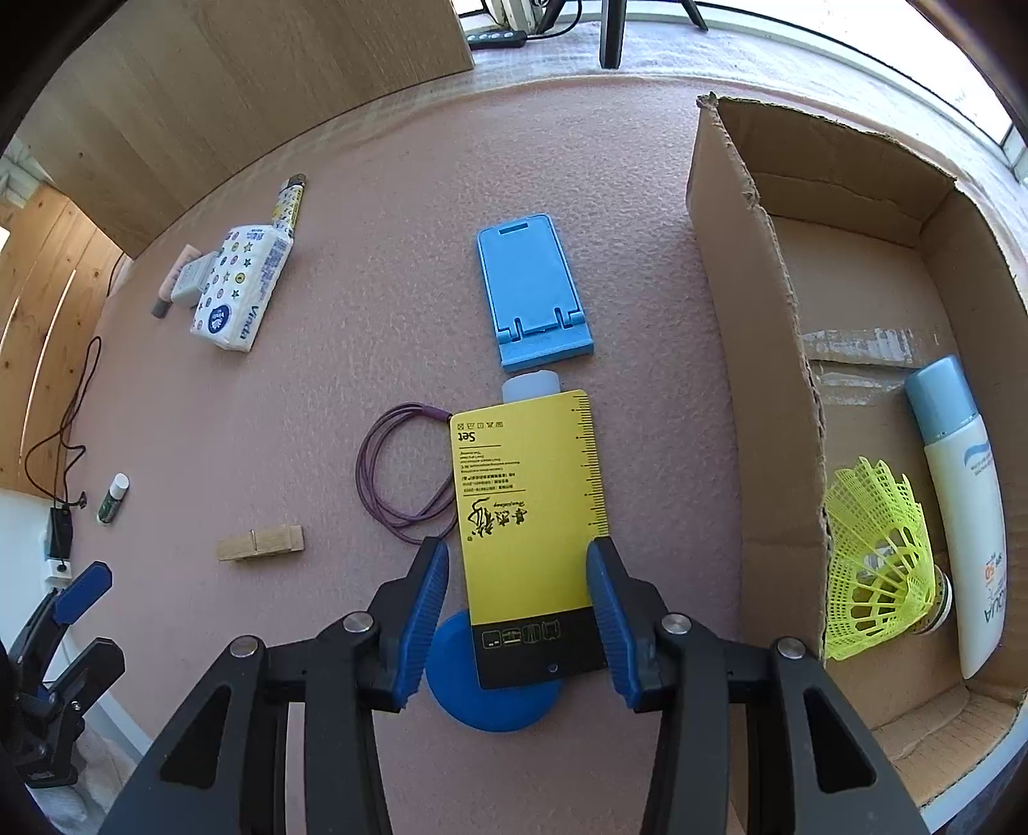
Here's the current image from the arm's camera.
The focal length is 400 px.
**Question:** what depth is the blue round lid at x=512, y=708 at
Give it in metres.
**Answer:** around 0.115 m

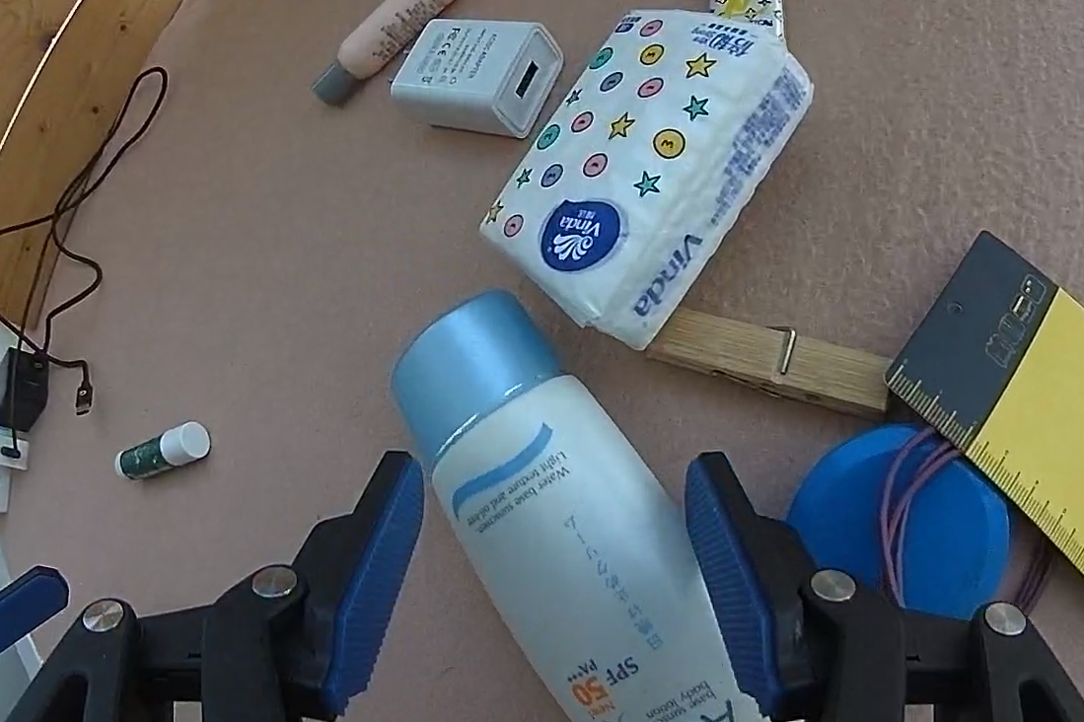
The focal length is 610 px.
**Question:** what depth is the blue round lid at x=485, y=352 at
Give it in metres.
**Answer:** around 0.139 m

